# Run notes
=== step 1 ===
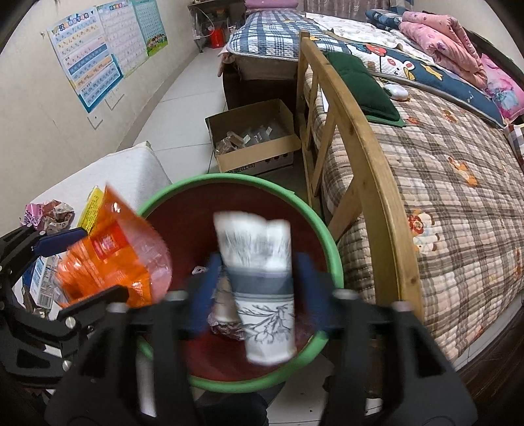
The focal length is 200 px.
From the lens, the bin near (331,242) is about 0.181 m away.
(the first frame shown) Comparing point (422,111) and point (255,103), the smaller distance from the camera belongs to point (422,111).
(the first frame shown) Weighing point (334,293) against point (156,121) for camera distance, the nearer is point (334,293).
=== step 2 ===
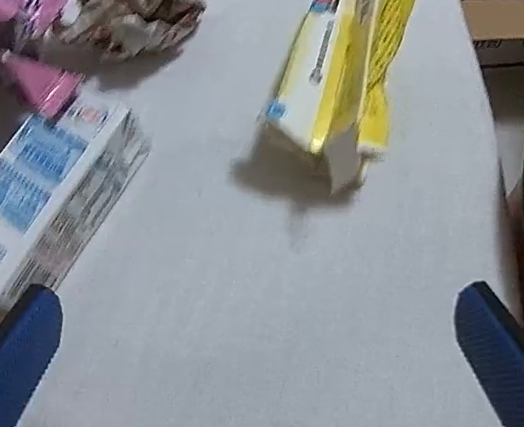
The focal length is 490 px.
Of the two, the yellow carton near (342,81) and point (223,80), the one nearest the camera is the yellow carton near (342,81).
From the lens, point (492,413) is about 0.185 m away.
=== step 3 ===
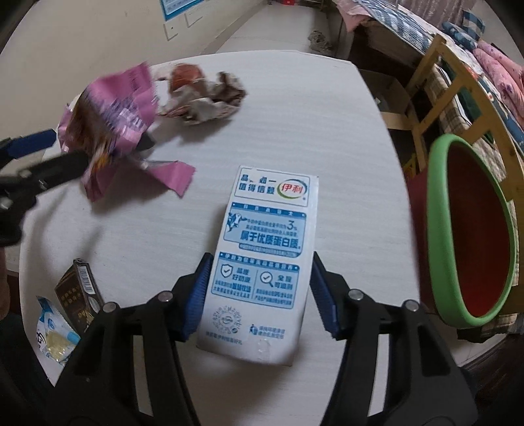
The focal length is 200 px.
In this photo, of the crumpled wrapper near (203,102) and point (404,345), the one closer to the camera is point (404,345).
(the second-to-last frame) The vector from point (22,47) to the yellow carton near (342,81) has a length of 0.165 m.
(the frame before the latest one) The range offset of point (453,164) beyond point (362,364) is 0.031 m.
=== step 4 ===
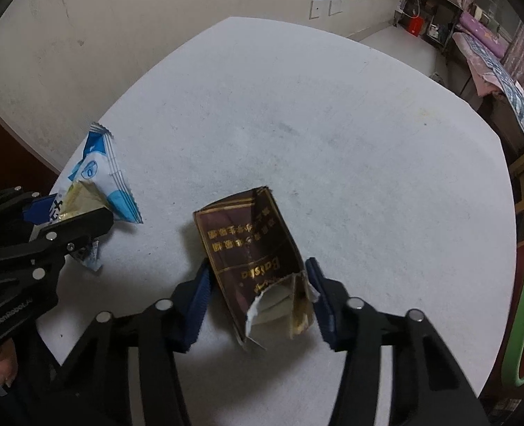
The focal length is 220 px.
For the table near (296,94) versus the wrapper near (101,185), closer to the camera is the wrapper.
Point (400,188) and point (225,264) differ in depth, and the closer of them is point (225,264).
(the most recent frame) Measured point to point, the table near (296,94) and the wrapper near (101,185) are 0.181 m apart.
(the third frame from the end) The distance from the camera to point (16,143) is 0.220 m.
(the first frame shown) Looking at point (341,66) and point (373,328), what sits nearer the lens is point (373,328).
